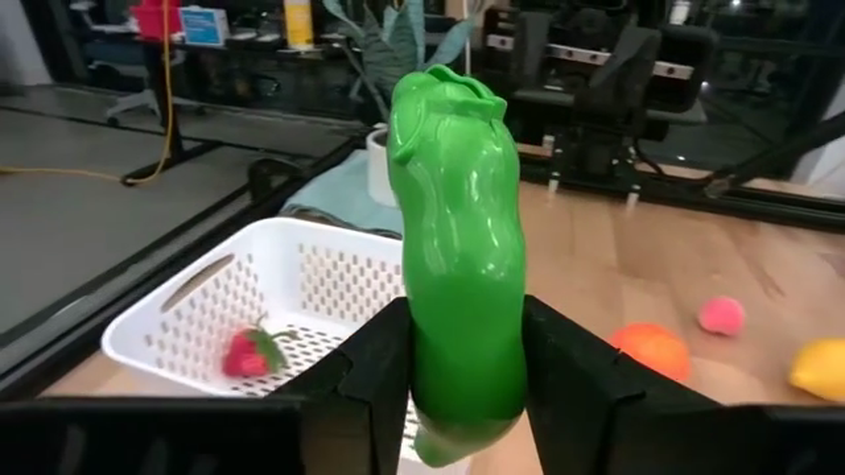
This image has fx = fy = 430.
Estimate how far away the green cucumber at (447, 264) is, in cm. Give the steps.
Physical size ≈ 2.5 cm
Endpoints: (402, 269), (524, 257)
Size in pixels = √((524 − 402)² + (269 − 257)²) = 123 px
Depth = focal length × physical size / size in pixels = 430 × 2.5 / 123 = 8.7 cm
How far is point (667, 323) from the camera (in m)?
0.374
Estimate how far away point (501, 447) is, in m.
0.262
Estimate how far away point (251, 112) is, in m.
3.615
